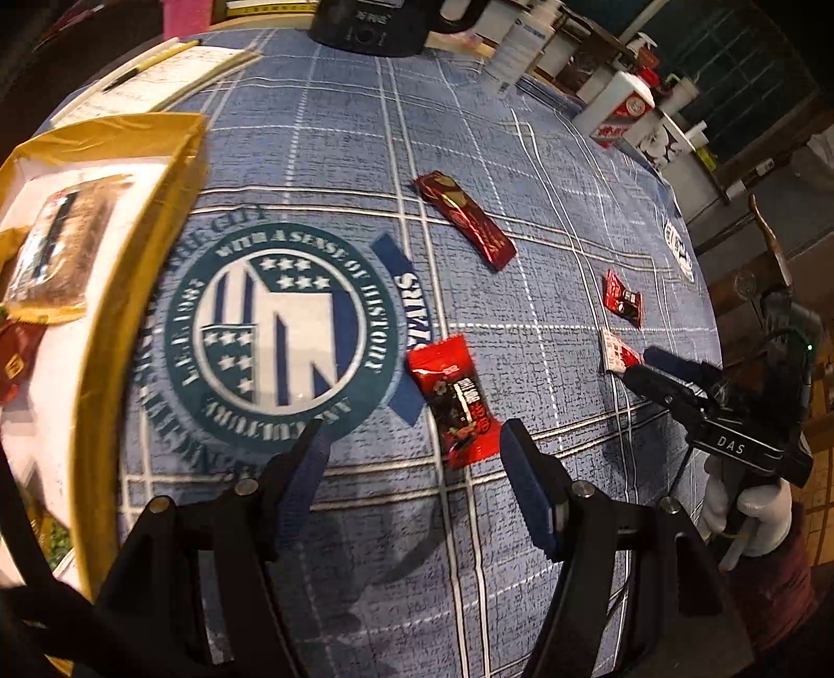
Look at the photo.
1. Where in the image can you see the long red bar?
column 463, row 226
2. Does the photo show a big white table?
no
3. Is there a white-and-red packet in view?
yes
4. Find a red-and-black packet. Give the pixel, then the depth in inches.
column 448, row 401, 5.9in
